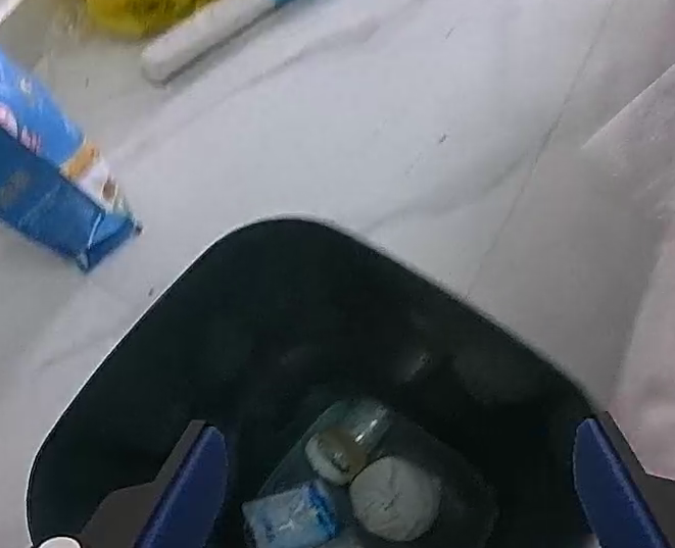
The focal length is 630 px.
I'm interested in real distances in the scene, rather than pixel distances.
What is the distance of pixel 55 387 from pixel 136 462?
0.329 metres

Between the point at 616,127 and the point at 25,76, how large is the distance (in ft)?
2.059

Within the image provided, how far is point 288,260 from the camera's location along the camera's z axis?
320 mm

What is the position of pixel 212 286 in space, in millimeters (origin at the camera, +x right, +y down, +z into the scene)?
(-62, 6, 311)

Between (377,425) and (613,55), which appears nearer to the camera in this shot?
(377,425)

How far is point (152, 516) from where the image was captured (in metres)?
0.088

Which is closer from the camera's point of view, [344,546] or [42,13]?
[344,546]

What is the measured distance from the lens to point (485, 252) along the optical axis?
590 millimetres

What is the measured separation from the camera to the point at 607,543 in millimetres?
91

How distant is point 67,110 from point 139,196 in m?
0.204

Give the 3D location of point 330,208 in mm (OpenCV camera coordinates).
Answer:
(-8, -66, 637)

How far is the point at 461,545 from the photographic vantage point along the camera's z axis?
1.559ft

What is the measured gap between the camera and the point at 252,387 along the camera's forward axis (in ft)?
1.426

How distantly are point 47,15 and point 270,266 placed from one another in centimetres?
70.5

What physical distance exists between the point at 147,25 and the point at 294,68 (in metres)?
0.220

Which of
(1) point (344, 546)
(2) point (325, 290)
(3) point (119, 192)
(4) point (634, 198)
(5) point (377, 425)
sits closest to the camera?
(2) point (325, 290)

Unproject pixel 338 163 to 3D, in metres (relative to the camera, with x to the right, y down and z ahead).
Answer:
(0.000, -0.116, 0.658)

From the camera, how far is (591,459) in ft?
0.339

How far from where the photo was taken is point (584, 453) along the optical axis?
0.107m

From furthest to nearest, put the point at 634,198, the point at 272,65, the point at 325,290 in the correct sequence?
the point at 272,65, the point at 634,198, the point at 325,290

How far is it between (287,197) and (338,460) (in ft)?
0.917

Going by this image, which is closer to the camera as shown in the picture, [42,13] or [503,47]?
[503,47]

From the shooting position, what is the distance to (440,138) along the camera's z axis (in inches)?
25.66
